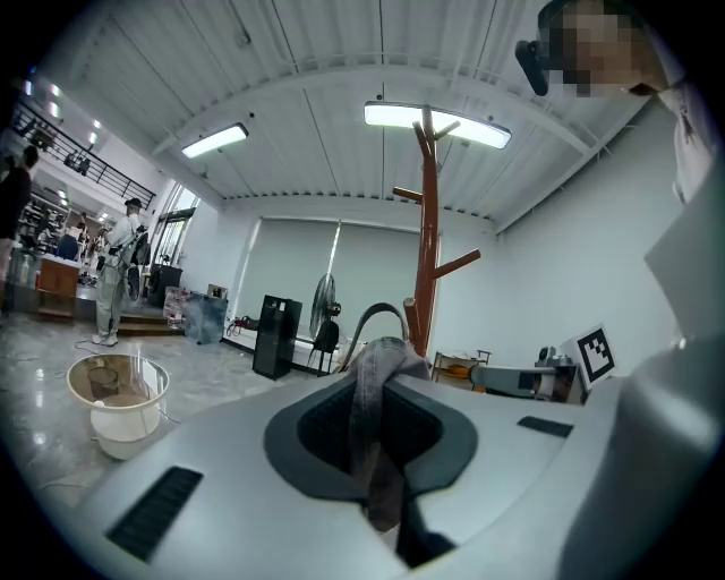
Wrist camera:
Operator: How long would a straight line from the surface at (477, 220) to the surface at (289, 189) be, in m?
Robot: 3.313m
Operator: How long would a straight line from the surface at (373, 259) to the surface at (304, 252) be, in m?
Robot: 1.237m
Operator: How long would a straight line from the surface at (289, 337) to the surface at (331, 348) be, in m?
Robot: 0.633m
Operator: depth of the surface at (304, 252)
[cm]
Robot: 291.9cm
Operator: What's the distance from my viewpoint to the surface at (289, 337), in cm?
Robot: 215.7cm
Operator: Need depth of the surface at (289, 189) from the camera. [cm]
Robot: 265.3cm
